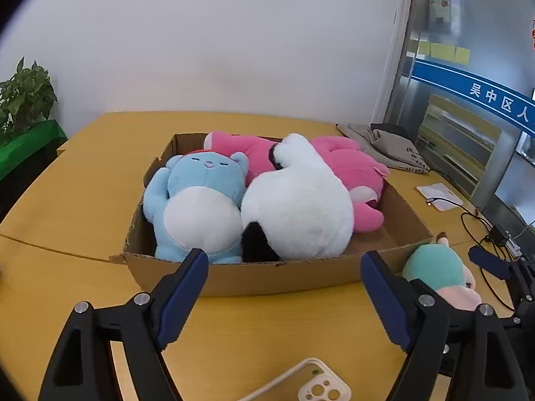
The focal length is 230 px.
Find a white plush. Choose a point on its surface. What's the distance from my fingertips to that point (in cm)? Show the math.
Where the fingertips would meet: pixel (282, 248), depth ≈ 13.1 cm
White plush: pixel (302, 207), depth ≈ 24.3 cm
Forward = object depth - fingertip depth = 24.3 - 13.1 = 11.2 cm
Right of the fingertips ≈ 2.0 cm
Down from the fingertips ≈ -1.5 cm
Total distance = √(forward² + right² + down²) = √(11.2² + 2.0² + (-1.5)²) = 11.5 cm
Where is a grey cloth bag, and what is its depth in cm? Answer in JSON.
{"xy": [390, 149], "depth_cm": 77.3}
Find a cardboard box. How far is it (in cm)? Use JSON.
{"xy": [402, 232], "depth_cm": 39.5}
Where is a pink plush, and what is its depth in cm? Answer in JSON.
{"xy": [358, 171], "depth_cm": 41.7}
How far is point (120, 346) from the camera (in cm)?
17.4
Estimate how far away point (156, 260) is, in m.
0.201
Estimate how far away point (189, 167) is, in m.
0.292
